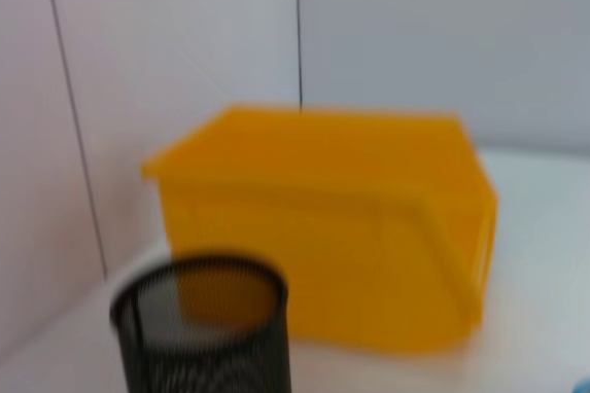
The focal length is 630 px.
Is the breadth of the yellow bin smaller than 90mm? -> nope
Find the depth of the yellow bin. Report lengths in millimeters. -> 361
